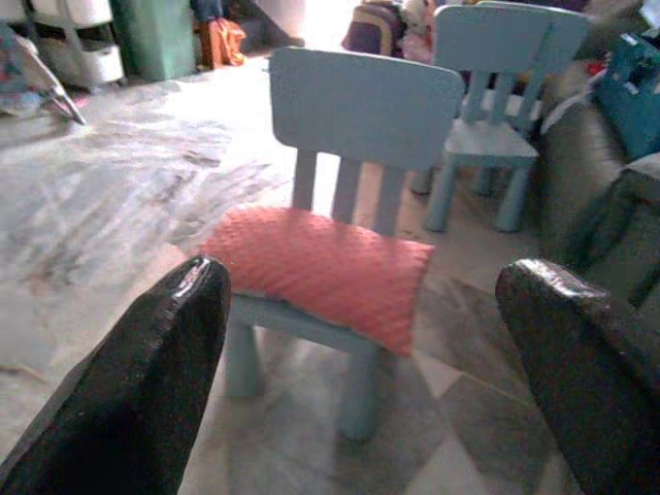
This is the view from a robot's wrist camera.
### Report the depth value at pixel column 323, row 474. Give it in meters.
approx. 0.821 m

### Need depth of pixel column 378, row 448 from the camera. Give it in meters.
approx. 0.862 m

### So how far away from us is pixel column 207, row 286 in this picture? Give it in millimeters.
approx. 87 mm

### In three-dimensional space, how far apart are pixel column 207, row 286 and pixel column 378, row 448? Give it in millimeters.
approx. 890 mm

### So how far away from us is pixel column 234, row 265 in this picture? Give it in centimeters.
approx. 72.8 cm

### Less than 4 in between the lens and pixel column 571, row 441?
yep

